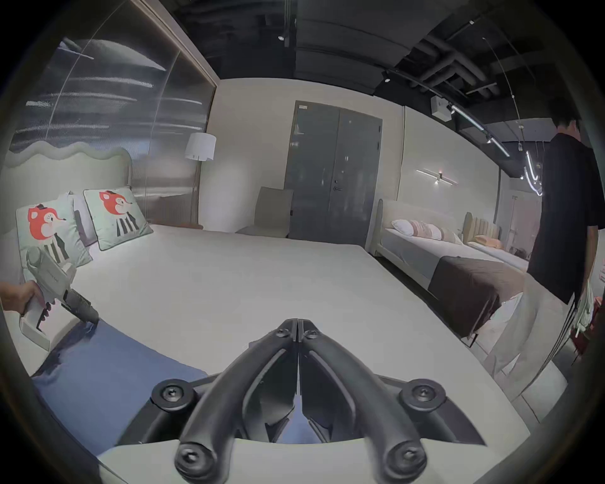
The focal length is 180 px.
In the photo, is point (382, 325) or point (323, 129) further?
point (323, 129)

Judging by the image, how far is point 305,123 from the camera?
232.9 centimetres

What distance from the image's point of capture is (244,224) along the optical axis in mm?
2638

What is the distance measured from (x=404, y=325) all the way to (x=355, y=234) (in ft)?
8.37

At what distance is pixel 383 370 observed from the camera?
0.922ft

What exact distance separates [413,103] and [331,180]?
2.37 m

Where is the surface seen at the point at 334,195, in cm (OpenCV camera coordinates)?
(49.4, -72.8, 267.7)

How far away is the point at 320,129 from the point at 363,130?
2.271 feet

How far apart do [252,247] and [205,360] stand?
0.69 meters

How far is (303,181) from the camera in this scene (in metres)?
2.58

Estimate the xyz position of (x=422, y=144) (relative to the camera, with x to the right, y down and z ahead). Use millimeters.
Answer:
(2178, -1780, 2452)

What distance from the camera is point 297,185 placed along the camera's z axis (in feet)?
8.49

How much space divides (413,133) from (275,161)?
2487 millimetres

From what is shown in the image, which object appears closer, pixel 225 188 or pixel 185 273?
pixel 185 273

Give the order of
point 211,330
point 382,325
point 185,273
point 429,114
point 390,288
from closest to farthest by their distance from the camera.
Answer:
point 211,330
point 382,325
point 185,273
point 390,288
point 429,114

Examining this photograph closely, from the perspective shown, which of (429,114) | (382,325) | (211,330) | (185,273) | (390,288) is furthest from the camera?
(429,114)

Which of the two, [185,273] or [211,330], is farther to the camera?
[185,273]

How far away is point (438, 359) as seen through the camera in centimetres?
28.8

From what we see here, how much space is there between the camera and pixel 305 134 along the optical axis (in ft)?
7.81

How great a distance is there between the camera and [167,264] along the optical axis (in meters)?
0.58

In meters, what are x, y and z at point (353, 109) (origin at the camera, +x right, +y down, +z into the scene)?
(0.824, -2.143, 2.293)

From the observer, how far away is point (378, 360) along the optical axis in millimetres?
309

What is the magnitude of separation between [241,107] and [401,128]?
106.48 inches
